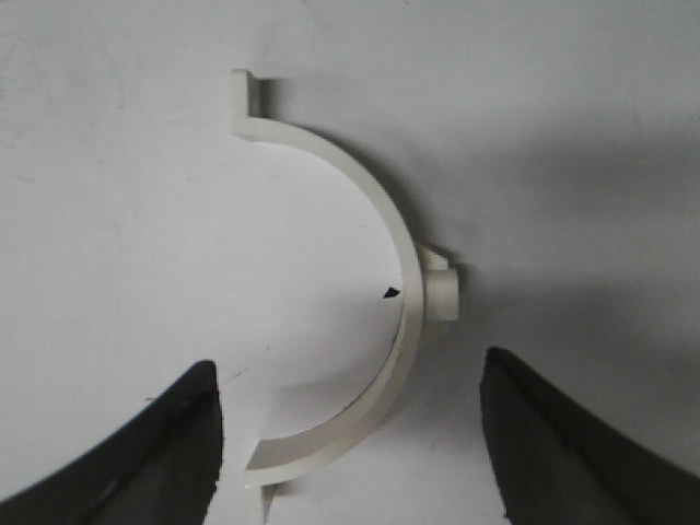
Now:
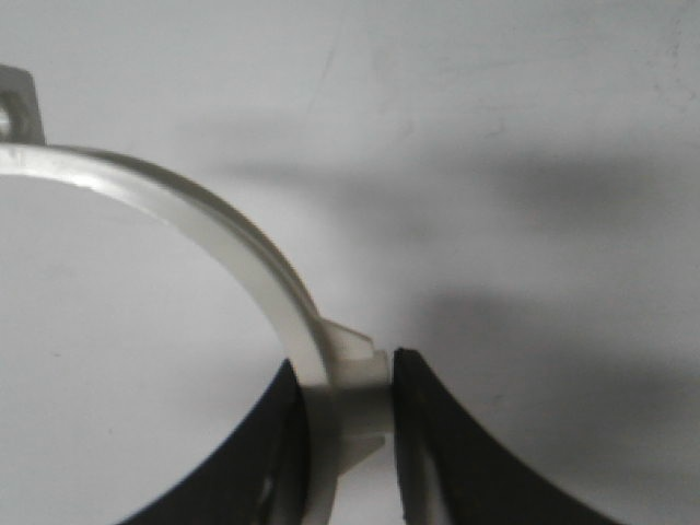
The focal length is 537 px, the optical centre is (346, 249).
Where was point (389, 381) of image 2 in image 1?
on the gripper
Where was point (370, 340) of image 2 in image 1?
moved
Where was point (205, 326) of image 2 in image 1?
out of view
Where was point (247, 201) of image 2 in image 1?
out of view
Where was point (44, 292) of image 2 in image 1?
out of view
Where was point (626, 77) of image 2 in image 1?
out of view
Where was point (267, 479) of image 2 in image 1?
on the gripper
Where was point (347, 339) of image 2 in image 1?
moved
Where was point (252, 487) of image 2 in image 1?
on the gripper
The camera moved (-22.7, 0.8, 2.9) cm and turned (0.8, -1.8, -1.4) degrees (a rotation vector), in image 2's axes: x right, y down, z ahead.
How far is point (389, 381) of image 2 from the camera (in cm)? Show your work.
Match in image 1: it moves with the camera, so can't triangulate
Estimated depth ≈ 10.5 cm
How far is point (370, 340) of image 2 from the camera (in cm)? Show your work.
Match in image 1: it moved, so can't triangulate
Estimated depth ≈ 11.1 cm
